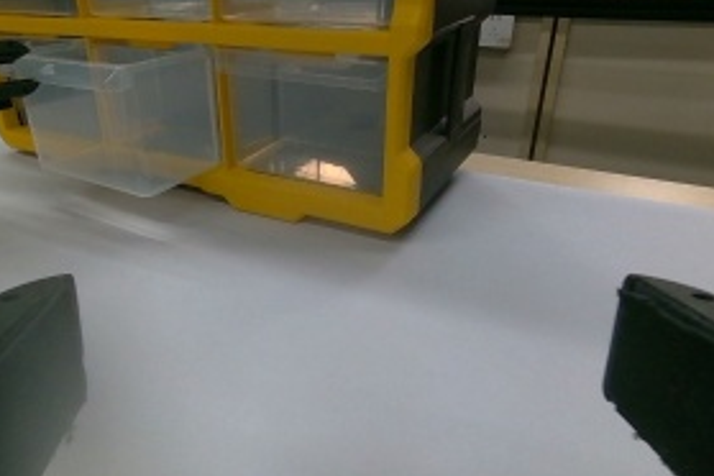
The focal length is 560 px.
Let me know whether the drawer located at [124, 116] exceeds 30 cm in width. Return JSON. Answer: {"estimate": false}
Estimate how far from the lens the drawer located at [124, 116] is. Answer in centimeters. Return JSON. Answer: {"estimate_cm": 30.8}
